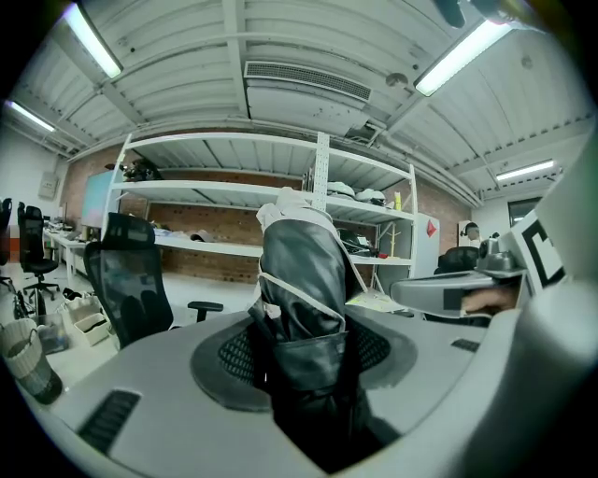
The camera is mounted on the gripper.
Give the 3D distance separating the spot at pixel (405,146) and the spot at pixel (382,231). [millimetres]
1231mm

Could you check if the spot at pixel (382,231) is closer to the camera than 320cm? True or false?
true

